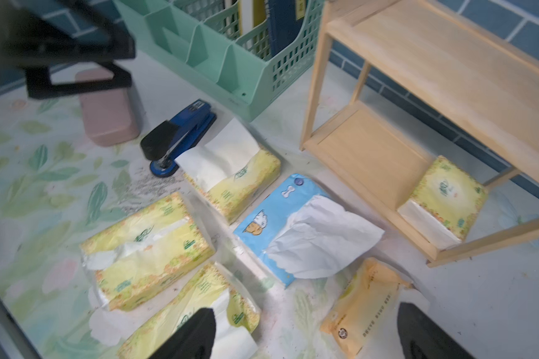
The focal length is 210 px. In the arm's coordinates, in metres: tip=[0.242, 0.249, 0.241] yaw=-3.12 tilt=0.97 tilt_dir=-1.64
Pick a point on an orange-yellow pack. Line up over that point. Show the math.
Orange-yellow pack: at (364, 307)
Going straight down, the gripper lands at: (281, 316)
Offset right in the image ≈ 0.109 m
Offset up in the image ≈ 0.011 m
Image right, in the arm's axes = (cos(yaw), sin(yaw)) = (cos(-3.12), sin(-3.12)) = (-1.000, -0.022)
Image up, in the arm's axes = (-sin(yaw), cos(yaw)) = (0.022, -1.000)
Move = offset right × image right + offset up × image up = 0.109 × (-1.000, -0.022) + 0.011 × (0.022, -1.000) = (-0.109, -0.013) m
New position = tip + move = (0.242, 0.249) + (-0.109, -0.013) = (0.133, 0.236) m
Distance to move = √((-0.109)² + (-0.013)²) = 0.110 m
Lined up before the move (within 0.02 m)? 0.110 ≥ 0.02, so no
